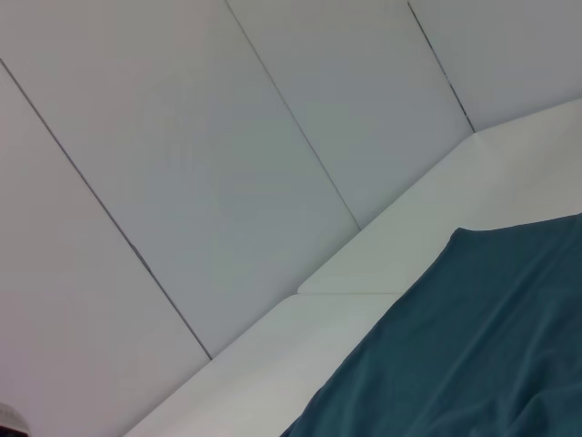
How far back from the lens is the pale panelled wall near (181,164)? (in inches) 36.1 inches
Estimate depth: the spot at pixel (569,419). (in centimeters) 38.0 centimeters
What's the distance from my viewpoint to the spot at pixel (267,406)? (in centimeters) 65.6 centimeters
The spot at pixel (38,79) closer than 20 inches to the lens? No
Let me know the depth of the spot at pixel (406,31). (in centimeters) 114.2 centimeters
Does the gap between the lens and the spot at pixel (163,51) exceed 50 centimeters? Yes
